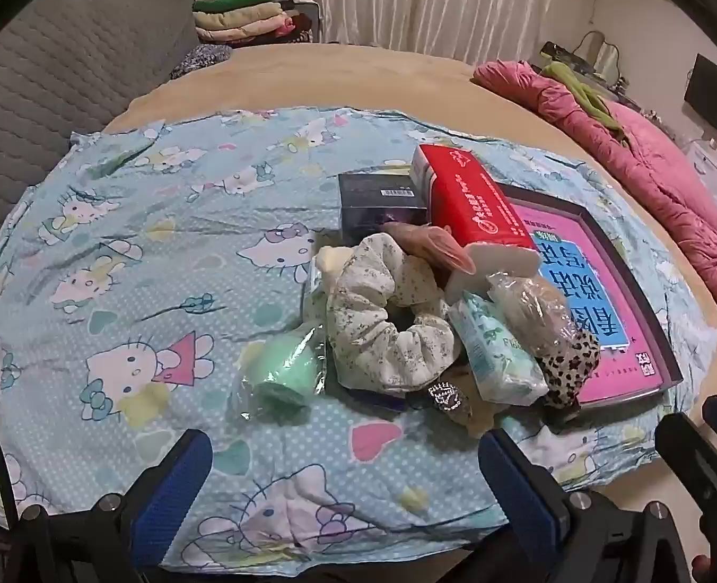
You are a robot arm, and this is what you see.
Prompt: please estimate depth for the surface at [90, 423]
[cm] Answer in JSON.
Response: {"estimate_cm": 17.1}

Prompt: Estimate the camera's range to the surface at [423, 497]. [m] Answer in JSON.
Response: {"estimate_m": 0.180}

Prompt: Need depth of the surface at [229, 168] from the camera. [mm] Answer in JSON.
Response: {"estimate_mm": 410}

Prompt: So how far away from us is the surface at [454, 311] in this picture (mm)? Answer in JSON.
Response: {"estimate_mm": 218}

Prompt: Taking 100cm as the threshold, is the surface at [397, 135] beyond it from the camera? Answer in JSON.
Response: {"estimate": false}

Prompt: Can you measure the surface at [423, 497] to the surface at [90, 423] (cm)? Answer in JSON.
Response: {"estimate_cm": 25.4}

